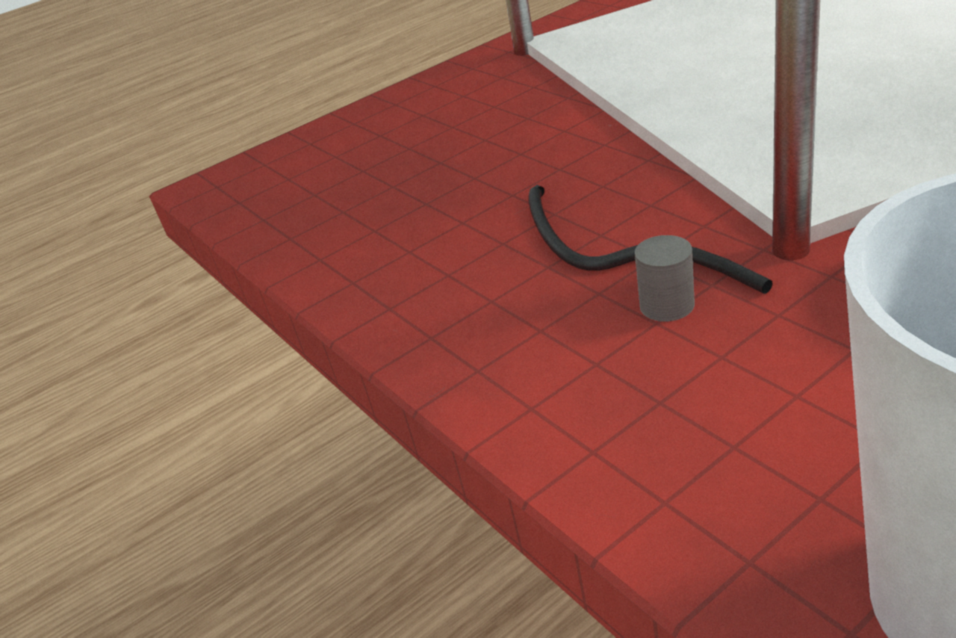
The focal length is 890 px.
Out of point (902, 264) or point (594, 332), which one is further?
point (594, 332)

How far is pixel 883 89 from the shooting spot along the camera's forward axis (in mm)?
414

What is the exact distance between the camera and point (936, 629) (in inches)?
7.32

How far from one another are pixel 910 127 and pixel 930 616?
0.855 ft

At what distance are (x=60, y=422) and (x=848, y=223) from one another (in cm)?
135.3

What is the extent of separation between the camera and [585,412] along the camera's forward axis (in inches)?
11.33

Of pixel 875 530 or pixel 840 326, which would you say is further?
pixel 840 326

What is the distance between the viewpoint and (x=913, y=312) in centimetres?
19.4

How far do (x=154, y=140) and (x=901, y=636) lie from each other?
7.834 feet

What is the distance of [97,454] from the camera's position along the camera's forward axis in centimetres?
132.7

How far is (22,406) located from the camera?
1.463m

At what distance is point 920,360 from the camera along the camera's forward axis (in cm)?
14.4

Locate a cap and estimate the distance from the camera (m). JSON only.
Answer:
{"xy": [665, 277], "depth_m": 0.306}

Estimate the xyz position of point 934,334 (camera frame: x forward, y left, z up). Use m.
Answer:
(0.199, -0.102, -0.003)

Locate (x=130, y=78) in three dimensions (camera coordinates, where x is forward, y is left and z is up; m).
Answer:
(2.809, 1.100, 0.762)

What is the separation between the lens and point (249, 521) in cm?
115.8

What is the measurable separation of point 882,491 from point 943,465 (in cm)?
2.5

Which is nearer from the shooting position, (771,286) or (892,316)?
(892,316)
